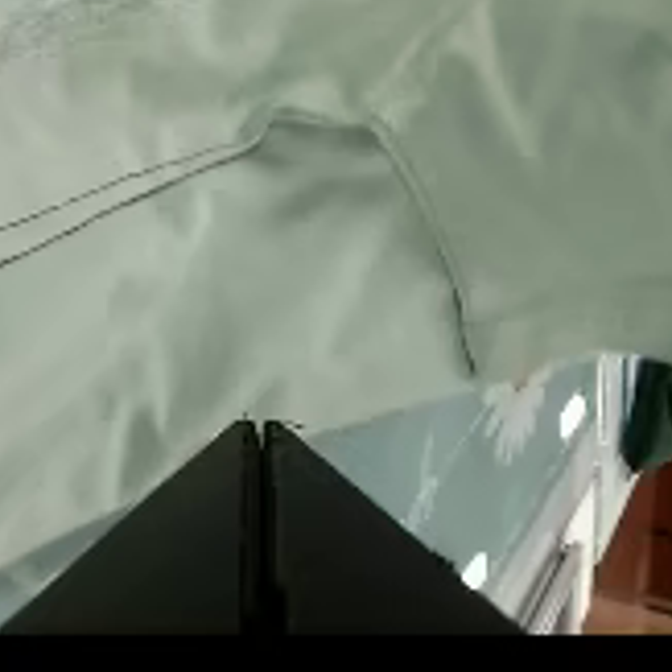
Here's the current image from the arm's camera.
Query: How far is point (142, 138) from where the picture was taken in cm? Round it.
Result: 26 cm
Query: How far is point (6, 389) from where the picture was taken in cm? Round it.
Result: 23 cm
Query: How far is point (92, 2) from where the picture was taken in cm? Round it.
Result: 24 cm
